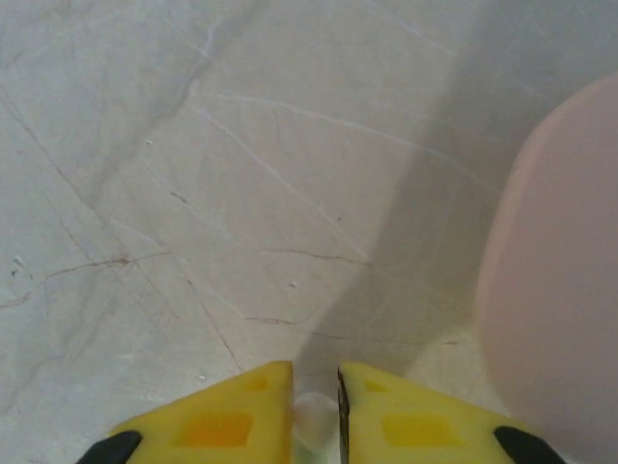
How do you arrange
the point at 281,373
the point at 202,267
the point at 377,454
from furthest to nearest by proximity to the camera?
1. the point at 202,267
2. the point at 281,373
3. the point at 377,454

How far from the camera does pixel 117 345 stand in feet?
0.379

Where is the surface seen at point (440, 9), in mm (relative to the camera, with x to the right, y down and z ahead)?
(25, -42, 81)

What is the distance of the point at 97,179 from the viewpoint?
108 millimetres

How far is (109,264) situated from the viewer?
11.2cm

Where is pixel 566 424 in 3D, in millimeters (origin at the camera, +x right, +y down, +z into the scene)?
(51, 38, 87)

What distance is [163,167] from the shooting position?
0.336 ft

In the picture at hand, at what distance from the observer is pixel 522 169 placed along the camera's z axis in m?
0.082

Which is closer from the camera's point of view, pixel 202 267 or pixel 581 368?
pixel 581 368

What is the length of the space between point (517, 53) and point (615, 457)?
80mm

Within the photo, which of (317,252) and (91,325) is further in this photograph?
(91,325)

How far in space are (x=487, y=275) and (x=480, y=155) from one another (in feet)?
0.078

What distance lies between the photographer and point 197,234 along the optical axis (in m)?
0.103

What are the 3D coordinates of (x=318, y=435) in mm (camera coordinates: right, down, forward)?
(2, 47, 102)

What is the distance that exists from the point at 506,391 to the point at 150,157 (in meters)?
0.094

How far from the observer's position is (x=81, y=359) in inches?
4.71

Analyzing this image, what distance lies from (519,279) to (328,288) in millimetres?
39

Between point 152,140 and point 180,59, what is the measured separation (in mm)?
20

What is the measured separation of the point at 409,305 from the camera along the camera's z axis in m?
0.092

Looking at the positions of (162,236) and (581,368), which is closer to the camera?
(581,368)

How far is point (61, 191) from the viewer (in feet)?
0.366

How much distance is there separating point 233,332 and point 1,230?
72mm

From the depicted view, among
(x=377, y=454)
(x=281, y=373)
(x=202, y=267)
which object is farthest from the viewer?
(x=202, y=267)
